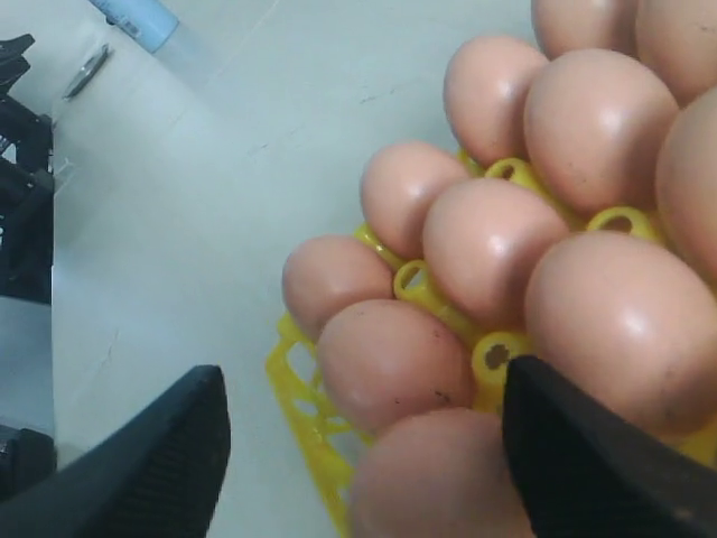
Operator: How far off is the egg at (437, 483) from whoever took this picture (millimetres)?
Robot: 113
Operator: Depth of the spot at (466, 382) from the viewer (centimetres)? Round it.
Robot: 16
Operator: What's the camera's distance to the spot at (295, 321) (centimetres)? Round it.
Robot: 21
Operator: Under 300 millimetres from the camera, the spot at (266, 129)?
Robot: nope
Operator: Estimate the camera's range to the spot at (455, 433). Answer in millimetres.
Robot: 119
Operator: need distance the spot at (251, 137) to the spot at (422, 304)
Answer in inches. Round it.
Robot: 14
